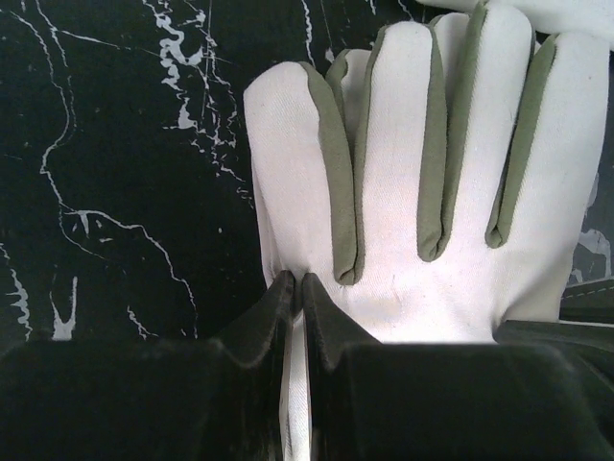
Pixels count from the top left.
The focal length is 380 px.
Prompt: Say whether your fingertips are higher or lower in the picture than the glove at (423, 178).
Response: lower

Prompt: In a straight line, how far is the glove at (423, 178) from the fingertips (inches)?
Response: about 2.5 inches

